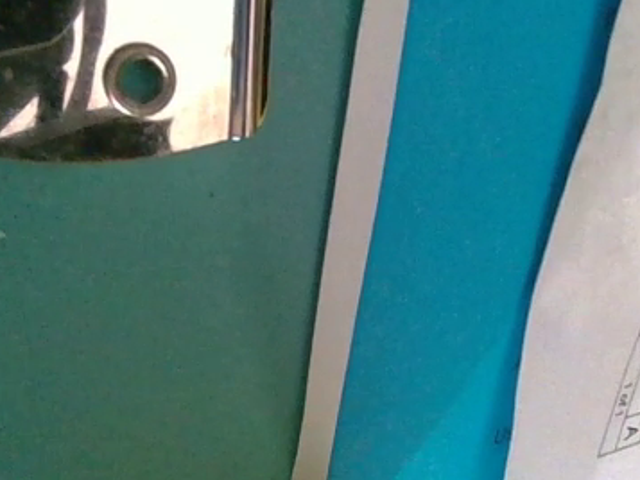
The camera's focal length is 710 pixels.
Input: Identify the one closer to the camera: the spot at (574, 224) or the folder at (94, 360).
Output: Pretty sure it's the folder at (94, 360).
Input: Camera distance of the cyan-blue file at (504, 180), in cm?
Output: 8.5 centimeters or so.
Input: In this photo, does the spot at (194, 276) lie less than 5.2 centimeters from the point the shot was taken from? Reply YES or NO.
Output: NO
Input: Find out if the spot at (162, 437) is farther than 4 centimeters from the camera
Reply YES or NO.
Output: YES
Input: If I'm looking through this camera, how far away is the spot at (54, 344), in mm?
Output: Roughly 62 millimeters.
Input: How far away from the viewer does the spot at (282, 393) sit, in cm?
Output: Maybe 7.8 centimeters.
